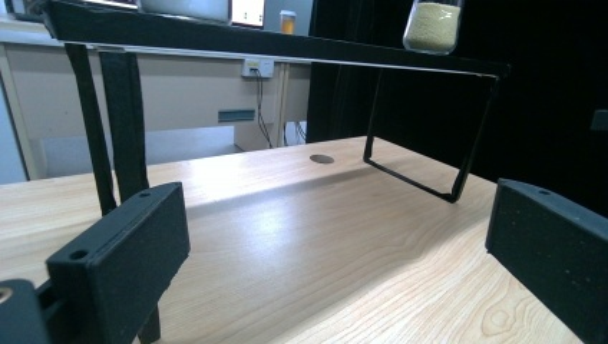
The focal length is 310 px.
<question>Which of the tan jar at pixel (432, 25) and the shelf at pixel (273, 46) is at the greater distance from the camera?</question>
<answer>tan jar</answer>
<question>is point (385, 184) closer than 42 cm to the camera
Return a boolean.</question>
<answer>false</answer>
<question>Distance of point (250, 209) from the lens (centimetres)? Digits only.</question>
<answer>50.8</answer>
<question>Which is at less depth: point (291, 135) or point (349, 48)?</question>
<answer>point (349, 48)</answer>
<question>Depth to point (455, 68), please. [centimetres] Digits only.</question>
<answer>42.6</answer>
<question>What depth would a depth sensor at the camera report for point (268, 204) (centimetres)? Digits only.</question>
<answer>53.6</answer>
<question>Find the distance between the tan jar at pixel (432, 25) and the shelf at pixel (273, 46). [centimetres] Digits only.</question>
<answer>27.9</answer>
